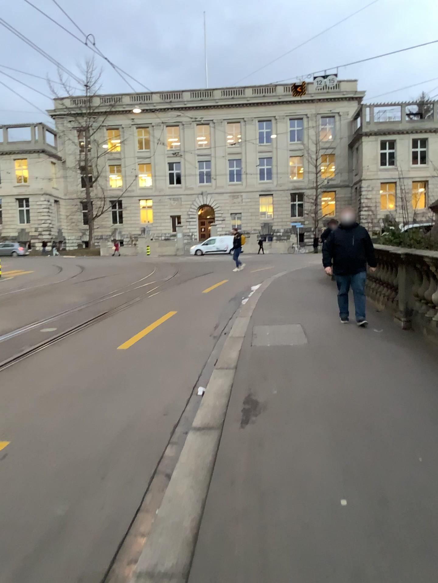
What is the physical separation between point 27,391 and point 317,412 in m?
2.85

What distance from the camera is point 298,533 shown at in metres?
2.32

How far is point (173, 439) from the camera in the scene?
3754 millimetres

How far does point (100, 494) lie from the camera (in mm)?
2945

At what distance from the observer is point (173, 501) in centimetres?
274

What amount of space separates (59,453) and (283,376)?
221 centimetres

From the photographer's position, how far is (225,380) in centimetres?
482

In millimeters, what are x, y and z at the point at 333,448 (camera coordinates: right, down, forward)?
(755, 1075, 3168)

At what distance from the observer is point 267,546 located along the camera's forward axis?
225 centimetres

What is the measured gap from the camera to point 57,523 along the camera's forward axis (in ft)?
8.66

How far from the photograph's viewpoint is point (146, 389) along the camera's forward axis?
4.86m

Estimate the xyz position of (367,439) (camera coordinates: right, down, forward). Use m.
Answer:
(1.01, 1.05, 3.28)

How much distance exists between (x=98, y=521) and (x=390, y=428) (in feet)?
6.77

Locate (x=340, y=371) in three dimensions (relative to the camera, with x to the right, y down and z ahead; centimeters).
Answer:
(121, 86, 480)

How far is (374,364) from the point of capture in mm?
4992

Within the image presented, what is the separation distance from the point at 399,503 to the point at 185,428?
6.21ft
